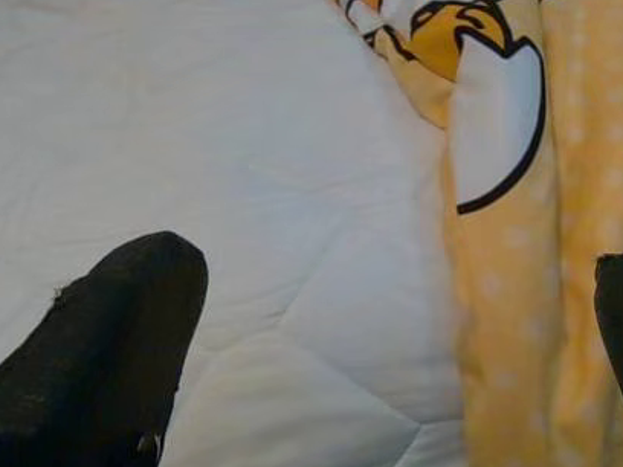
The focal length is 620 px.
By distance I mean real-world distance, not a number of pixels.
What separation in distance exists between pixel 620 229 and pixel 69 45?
54.4 cm

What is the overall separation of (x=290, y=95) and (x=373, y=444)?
261 millimetres

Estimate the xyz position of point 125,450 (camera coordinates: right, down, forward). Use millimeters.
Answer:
(-21, 25, 74)

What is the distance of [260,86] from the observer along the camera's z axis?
0.494 metres

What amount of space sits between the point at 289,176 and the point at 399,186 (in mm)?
74

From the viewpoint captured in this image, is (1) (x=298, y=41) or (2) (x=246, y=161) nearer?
(2) (x=246, y=161)

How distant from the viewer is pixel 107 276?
8.5 centimetres

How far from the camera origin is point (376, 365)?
0.336 m

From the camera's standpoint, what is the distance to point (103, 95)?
0.546 metres

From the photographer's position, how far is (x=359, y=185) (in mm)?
390

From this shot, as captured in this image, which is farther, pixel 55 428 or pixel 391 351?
pixel 391 351

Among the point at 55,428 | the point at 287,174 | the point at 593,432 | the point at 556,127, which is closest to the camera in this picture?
the point at 55,428

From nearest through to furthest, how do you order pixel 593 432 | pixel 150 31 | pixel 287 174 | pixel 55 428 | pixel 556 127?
pixel 55 428
pixel 593 432
pixel 556 127
pixel 287 174
pixel 150 31

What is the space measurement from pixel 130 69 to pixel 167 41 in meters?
0.046

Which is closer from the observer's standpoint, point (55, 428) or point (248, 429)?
point (55, 428)

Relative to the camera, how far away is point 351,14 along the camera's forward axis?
532mm

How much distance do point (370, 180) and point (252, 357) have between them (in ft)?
0.424

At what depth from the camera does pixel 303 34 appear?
53.3 cm

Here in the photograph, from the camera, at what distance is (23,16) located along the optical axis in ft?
2.361

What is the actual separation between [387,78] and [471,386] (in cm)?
24.2

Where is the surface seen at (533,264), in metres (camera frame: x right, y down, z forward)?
(0.107, 0.015, 0.297)

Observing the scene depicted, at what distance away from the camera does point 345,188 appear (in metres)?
0.392

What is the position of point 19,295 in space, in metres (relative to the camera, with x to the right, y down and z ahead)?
(-0.181, 0.038, 0.405)
